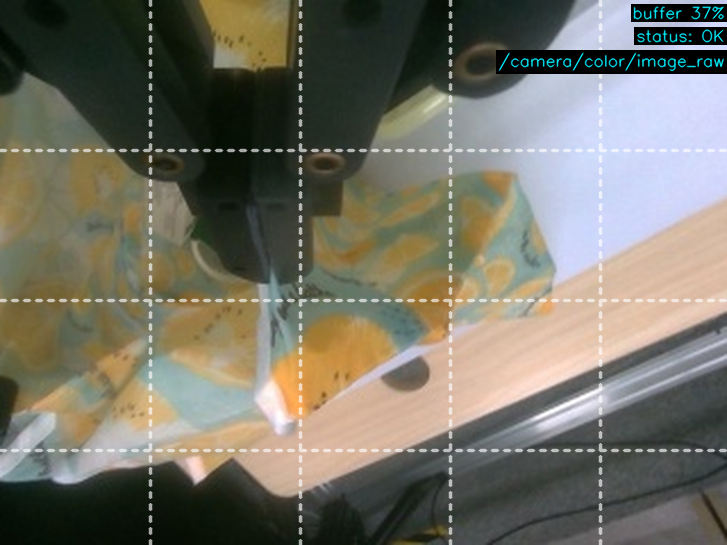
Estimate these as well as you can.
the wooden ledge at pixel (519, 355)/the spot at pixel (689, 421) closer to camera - The wooden ledge at pixel (519, 355).
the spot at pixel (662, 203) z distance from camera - 36.5 centimeters.
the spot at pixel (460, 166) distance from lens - 37.3 centimeters.
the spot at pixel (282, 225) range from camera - 8.7 centimeters.
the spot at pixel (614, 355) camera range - 45.1 centimeters.
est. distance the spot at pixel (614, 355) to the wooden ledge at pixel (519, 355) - 7.9 centimeters.
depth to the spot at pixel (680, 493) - 135.2 centimeters.
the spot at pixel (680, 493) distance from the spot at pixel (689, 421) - 24.2 centimeters.
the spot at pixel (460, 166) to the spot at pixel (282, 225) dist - 30.7 centimeters.
